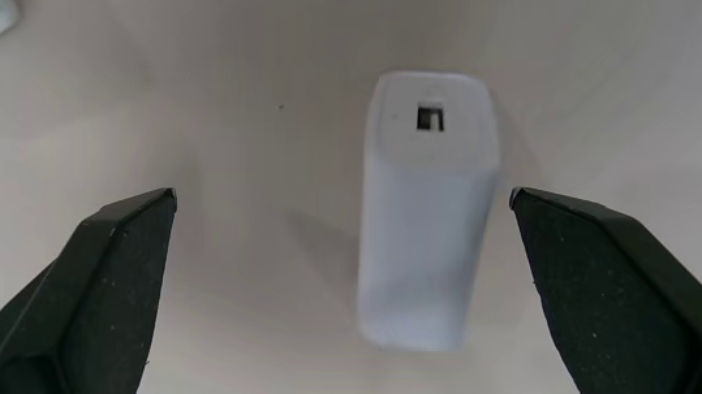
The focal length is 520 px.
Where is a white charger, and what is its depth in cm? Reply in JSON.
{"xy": [426, 210], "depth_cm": 9.5}
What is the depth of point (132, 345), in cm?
7.9
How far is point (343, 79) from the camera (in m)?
0.11
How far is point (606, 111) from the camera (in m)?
0.11
